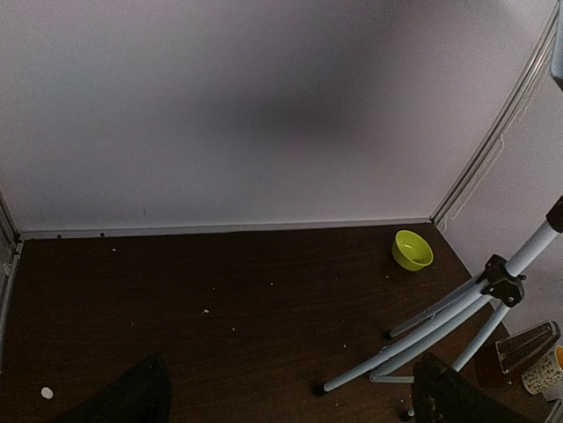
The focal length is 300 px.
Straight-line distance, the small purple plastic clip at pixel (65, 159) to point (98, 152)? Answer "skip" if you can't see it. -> skip
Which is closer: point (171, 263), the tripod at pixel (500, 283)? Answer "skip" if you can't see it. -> The tripod at pixel (500, 283)
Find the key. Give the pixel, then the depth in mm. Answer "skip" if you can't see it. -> skip
